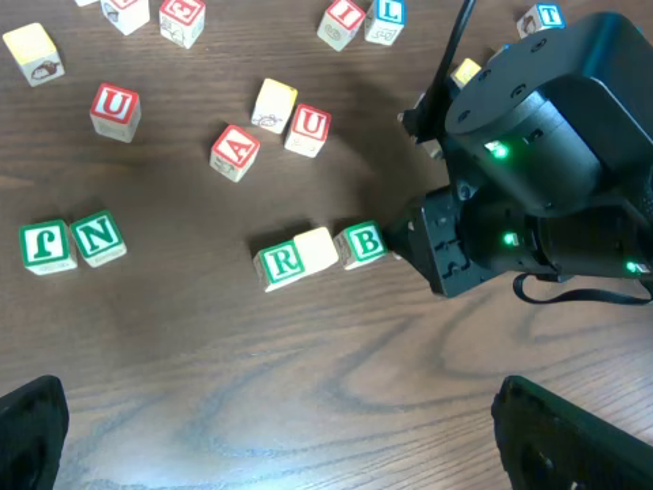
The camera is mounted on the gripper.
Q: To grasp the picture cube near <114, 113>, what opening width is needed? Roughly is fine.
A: Best guess: 0.04 m.
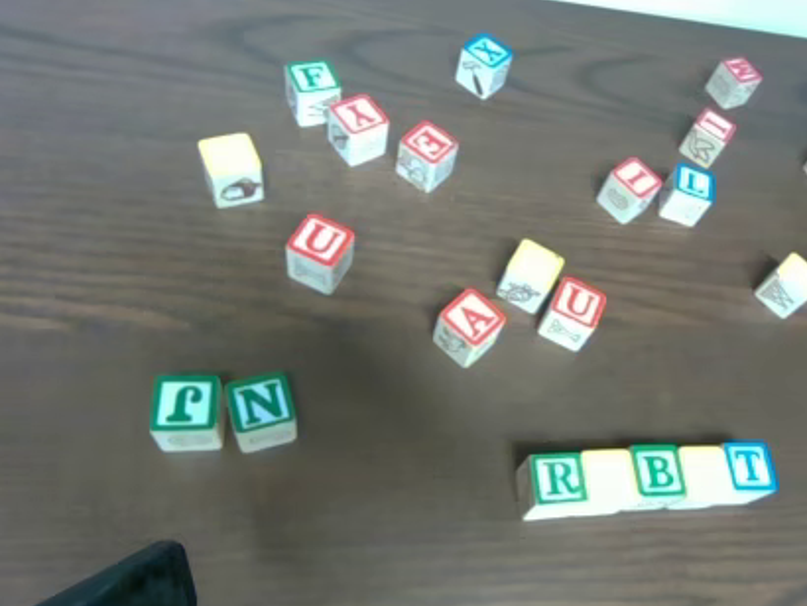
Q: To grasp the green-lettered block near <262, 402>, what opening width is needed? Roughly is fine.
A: Best guess: 0.03 m.
